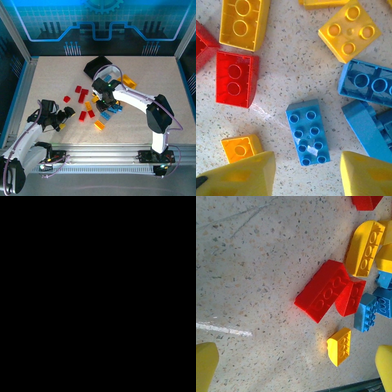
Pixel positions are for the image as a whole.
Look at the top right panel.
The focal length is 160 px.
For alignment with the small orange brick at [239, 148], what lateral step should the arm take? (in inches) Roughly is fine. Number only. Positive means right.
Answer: -3
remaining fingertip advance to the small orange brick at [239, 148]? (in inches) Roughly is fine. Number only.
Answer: 2
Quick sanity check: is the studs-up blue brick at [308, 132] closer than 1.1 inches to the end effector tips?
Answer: No.
